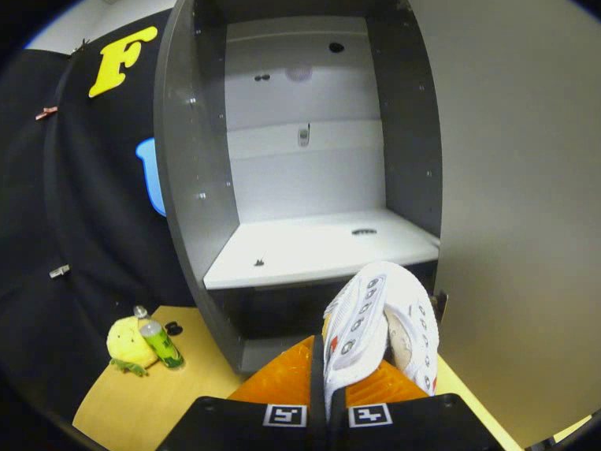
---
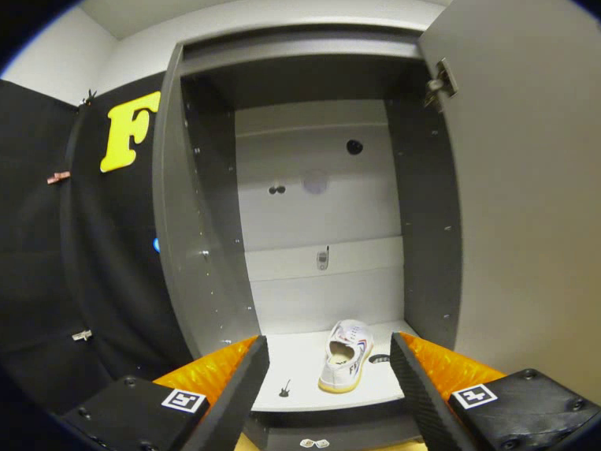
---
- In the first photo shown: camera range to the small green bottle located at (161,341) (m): 0.424
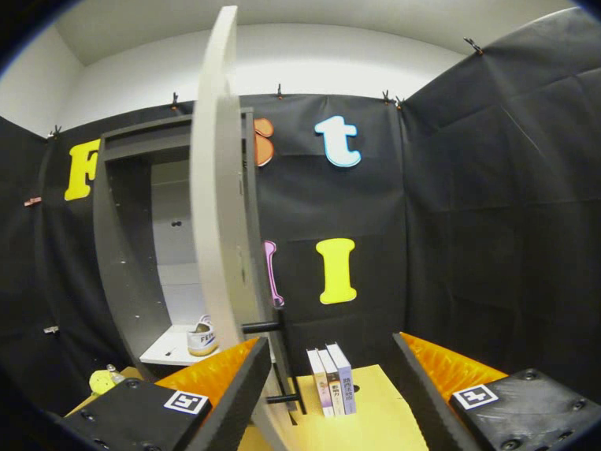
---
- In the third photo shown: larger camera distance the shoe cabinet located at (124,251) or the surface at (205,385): shoe cabinet located at (124,251)
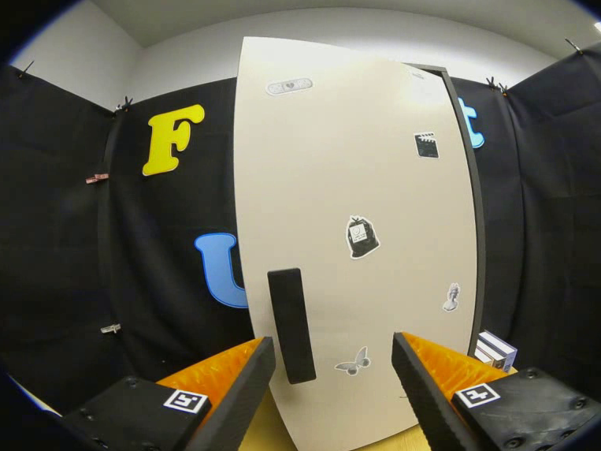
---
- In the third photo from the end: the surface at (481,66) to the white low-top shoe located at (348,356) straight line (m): 0.487
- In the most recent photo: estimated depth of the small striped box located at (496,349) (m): 0.404
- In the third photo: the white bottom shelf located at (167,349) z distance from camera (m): 0.534
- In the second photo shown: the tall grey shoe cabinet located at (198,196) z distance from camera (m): 0.346
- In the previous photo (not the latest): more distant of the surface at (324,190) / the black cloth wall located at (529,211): surface at (324,190)
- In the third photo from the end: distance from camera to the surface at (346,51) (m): 0.261
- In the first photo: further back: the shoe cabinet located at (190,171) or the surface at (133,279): surface at (133,279)
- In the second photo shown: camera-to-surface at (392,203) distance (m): 0.534
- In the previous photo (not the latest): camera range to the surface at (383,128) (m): 1.040
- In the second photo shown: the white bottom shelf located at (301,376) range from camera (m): 0.377
